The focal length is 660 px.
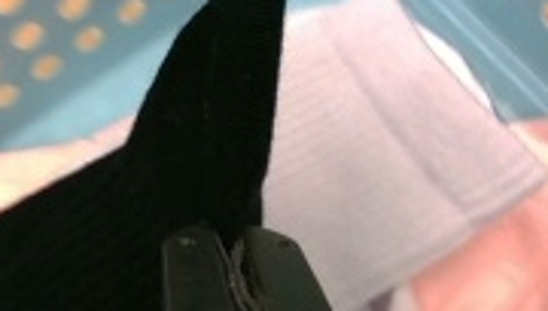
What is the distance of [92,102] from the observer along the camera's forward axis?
8.11 inches

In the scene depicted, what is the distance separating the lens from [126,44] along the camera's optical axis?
0.20 metres

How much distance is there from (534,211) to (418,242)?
37mm

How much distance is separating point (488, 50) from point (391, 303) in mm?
91

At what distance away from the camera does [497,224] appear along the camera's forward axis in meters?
0.18

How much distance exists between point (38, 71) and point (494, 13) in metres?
0.13

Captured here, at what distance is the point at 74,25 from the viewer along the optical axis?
18.3 centimetres

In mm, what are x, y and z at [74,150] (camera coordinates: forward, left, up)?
(191, 59, 2)

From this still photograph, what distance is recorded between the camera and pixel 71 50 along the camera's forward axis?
0.19 m

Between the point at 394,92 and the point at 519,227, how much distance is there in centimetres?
4.7

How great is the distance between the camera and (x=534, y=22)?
20.1cm

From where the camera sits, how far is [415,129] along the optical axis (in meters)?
0.17

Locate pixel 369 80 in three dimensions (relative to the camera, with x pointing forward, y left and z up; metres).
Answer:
(0.176, -0.023, 0.018)

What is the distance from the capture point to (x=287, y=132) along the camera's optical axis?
0.17 metres

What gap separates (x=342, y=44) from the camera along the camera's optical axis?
181 mm

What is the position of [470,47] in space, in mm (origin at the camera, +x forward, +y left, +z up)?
(215, -57, 31)

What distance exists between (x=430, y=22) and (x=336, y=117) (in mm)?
64
